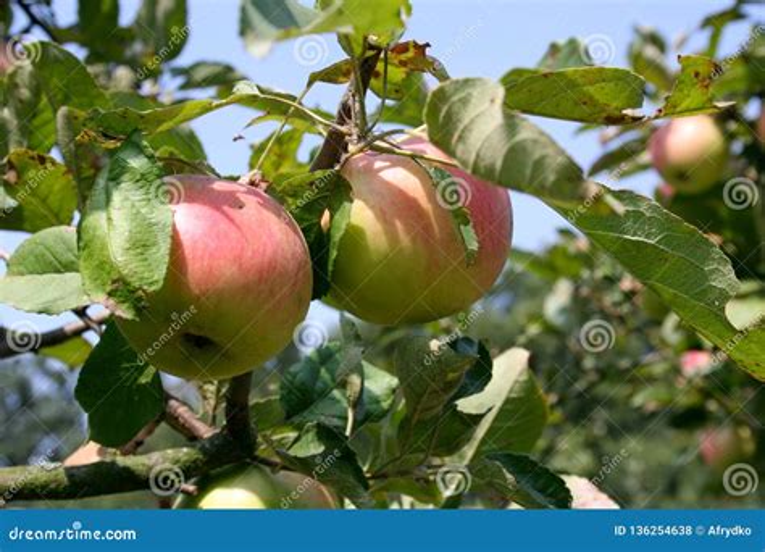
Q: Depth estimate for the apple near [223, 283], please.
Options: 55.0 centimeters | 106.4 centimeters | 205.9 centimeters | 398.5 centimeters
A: 55.0 centimeters
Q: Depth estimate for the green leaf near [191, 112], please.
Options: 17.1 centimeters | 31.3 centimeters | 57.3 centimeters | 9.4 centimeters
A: 57.3 centimeters
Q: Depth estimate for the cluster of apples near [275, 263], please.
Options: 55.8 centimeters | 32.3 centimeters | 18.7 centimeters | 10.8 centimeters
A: 55.8 centimeters
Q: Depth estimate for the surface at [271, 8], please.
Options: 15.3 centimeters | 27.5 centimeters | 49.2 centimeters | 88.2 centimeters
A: 49.2 centimeters
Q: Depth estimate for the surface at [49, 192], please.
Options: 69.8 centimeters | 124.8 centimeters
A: 69.8 centimeters
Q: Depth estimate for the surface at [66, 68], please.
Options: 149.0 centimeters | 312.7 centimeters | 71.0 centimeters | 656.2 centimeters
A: 71.0 centimeters
